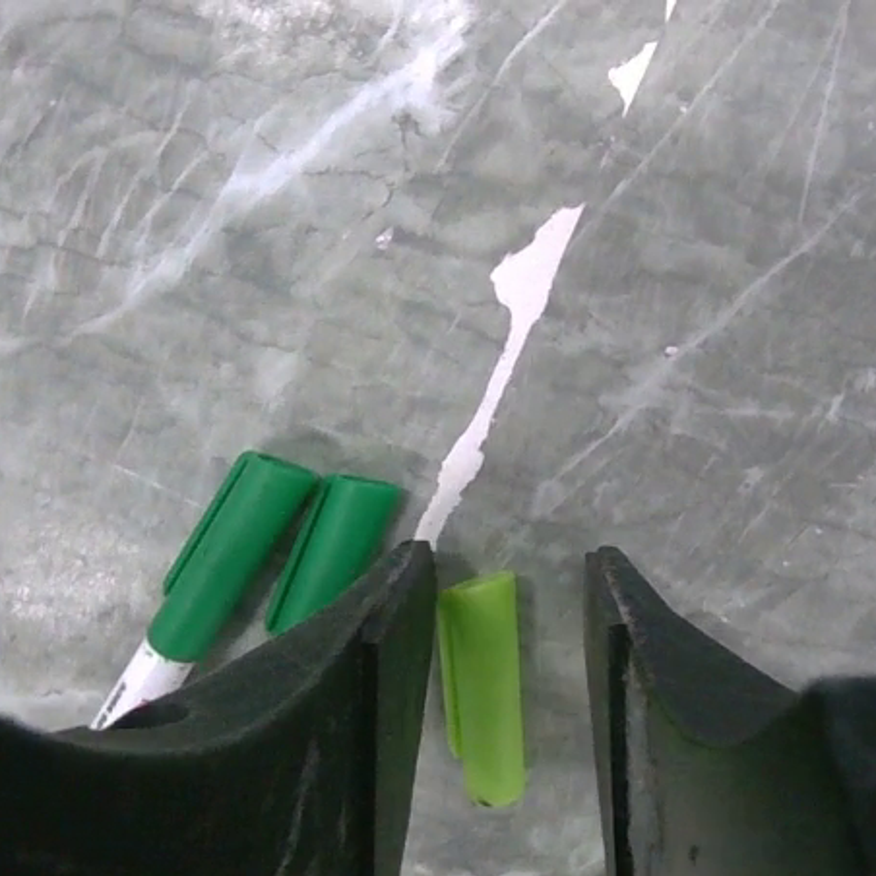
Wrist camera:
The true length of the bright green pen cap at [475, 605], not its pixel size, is 44 millimetres.
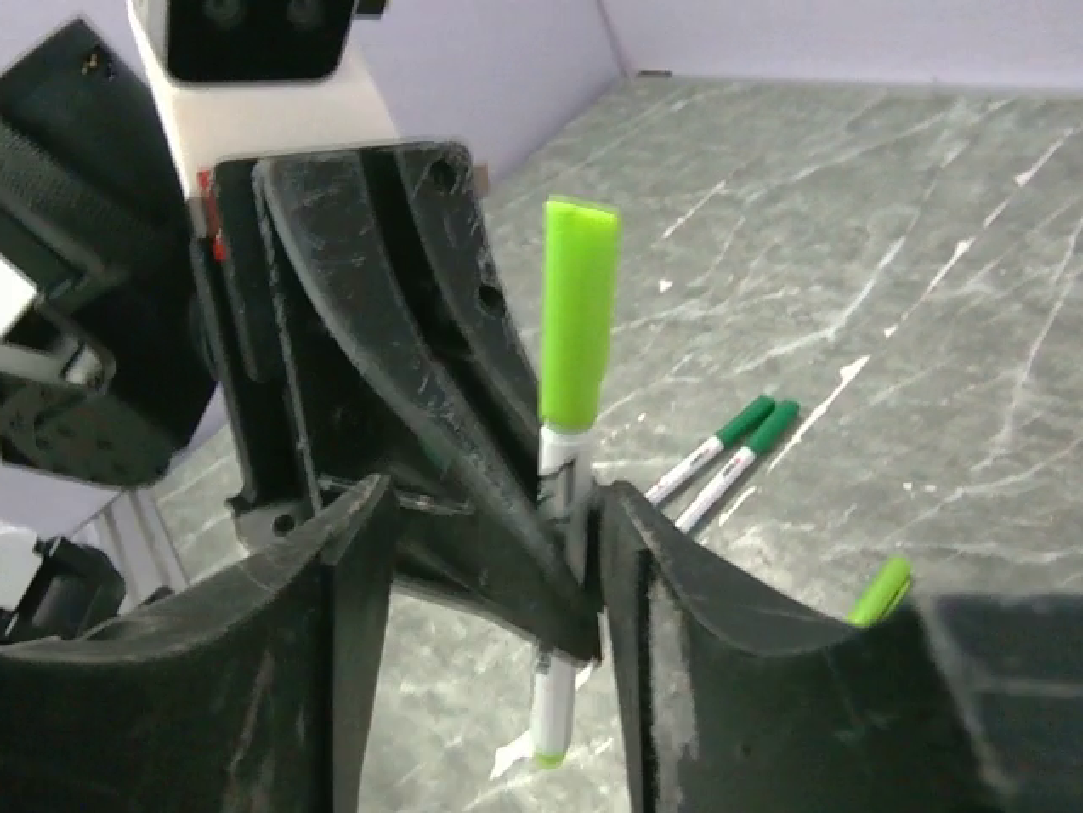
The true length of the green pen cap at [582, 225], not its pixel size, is 41 millimetres.
